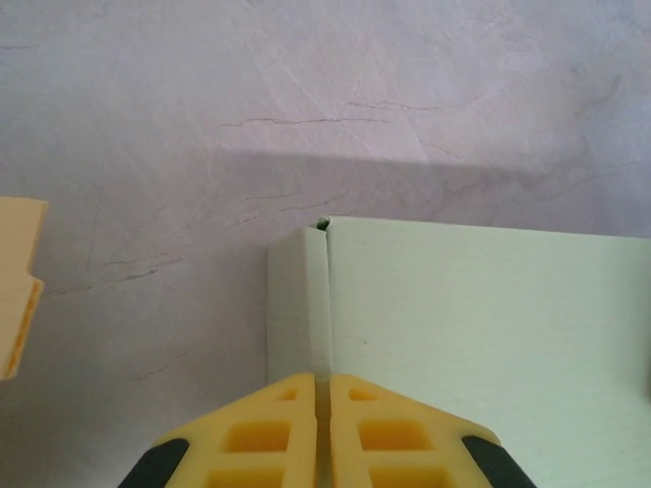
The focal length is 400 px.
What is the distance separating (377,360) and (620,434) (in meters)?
0.112

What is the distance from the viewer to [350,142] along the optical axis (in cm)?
15.7

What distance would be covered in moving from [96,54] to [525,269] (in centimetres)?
14.8

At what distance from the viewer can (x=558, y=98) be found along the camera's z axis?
25.3cm

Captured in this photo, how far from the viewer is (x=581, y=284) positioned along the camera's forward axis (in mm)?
145

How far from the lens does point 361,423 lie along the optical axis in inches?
2.71

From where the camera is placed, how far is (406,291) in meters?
0.113

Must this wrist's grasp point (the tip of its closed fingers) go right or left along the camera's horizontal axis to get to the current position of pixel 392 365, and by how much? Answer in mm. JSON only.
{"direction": "right", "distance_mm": 19}

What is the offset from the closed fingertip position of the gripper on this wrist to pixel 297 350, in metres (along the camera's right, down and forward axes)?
(-0.007, -0.007, 0.013)

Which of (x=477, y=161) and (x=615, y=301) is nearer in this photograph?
(x=615, y=301)

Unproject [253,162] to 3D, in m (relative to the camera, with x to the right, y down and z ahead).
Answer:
(-0.022, -0.028, 0.134)

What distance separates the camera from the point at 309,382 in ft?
0.274

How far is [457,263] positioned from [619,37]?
331 millimetres

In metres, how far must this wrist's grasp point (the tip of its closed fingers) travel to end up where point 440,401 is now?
0.041

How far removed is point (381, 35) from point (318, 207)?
0.290 ft

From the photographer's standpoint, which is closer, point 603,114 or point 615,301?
point 615,301

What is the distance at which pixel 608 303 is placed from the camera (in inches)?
5.94

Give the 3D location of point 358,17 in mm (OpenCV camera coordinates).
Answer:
(16, -96, 168)

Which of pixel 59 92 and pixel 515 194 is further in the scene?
pixel 515 194

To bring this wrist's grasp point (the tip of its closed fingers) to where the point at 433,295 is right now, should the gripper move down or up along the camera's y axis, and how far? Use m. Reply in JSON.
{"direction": "up", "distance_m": 0.021}

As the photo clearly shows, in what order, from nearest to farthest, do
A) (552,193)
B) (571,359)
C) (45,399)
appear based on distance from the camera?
(45,399) → (571,359) → (552,193)

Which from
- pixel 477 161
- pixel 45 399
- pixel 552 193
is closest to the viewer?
pixel 45 399

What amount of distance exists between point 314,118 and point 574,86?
0.218 meters

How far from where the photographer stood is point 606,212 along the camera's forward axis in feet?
0.883

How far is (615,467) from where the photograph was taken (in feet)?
0.478

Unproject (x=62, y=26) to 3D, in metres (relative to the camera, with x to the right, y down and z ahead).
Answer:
(-0.070, -0.060, 0.108)

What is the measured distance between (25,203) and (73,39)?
0.056m
